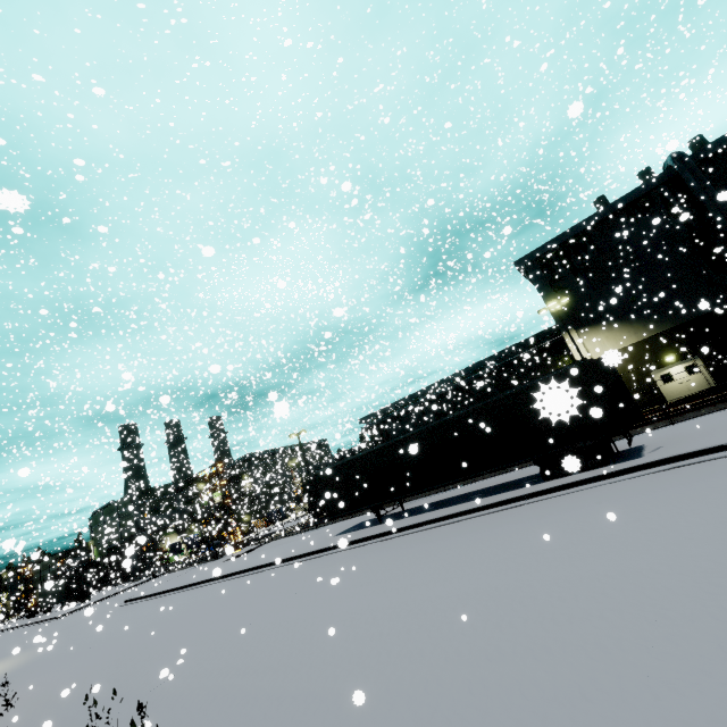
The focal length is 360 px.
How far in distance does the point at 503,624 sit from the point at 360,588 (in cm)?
540

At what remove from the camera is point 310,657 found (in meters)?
6.84

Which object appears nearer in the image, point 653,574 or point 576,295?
point 653,574

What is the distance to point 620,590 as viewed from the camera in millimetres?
5285

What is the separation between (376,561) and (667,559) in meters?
8.73

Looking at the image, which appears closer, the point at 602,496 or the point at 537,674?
the point at 537,674

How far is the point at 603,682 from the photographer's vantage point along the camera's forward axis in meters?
3.73

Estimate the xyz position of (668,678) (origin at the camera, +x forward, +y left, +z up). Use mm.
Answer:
(3486, -2925, -3023)

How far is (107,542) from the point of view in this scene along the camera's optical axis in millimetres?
78062

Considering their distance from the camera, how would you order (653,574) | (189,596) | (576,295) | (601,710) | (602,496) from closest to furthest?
1. (601,710)
2. (653,574)
3. (602,496)
4. (189,596)
5. (576,295)

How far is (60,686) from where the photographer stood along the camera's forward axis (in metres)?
11.2

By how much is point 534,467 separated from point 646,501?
11910 millimetres

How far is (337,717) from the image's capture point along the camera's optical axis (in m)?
4.76

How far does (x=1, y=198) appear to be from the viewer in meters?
1.01

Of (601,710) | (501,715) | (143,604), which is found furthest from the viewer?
(143,604)

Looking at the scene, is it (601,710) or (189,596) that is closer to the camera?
(601,710)

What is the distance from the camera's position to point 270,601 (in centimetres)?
1218

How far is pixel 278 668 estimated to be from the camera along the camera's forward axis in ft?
22.5

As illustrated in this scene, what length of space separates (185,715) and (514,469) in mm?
18883

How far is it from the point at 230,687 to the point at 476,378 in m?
41.2

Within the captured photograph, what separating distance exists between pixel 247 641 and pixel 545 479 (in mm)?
11213

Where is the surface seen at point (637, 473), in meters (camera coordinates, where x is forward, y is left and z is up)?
(11.09, -8.37, -3.34)

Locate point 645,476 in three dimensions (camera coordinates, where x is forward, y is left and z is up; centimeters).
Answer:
(1070, -831, -333)
